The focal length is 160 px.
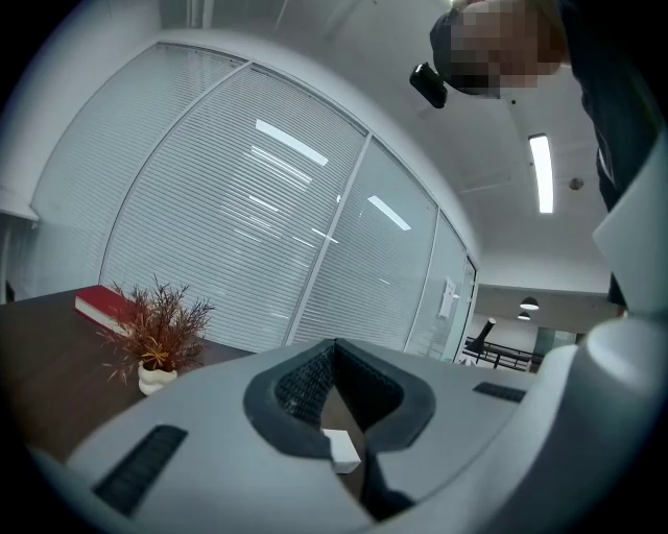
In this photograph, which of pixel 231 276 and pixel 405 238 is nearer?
pixel 231 276

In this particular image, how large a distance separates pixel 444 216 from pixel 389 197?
935 millimetres

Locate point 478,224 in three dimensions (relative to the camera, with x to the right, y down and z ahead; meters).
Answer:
(2.713, -0.785, 2.326)

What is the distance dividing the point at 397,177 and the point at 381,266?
2.432 feet

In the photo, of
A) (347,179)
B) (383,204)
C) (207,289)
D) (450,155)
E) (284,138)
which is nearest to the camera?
(207,289)

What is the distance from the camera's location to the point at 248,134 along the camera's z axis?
614mm

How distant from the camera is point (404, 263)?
1179 millimetres

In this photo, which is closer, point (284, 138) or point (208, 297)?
point (208, 297)

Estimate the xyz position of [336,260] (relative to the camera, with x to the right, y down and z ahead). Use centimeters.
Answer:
(0.8, -3.3, 88.6)

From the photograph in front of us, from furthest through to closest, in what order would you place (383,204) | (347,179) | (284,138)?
(383,204), (347,179), (284,138)

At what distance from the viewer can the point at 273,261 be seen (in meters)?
0.732

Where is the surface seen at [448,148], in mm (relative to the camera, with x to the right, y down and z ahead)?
(1583, -1651, 1617)

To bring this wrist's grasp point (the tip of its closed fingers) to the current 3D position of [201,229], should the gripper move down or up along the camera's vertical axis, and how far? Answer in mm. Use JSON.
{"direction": "up", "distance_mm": 213}

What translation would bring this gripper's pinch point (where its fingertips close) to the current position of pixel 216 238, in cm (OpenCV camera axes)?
(-53.5, -17.7, 48.9)

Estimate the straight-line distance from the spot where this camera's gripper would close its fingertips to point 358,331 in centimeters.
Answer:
96.4

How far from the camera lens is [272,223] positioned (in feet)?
2.360

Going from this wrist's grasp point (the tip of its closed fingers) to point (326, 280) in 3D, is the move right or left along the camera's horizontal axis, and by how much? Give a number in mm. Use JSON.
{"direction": "left", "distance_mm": 57}

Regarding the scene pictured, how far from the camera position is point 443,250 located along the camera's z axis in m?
1.516

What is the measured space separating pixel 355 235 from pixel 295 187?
0.437 m

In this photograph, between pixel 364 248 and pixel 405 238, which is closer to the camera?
pixel 364 248

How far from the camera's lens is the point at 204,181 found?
54.6 centimetres

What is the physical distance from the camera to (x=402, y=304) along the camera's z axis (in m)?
1.192

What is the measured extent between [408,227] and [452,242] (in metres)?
0.946

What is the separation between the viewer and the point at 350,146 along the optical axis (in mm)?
913

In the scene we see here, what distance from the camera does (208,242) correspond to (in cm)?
58.2

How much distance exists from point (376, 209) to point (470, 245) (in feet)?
7.098

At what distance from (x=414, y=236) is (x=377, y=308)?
0.691 m
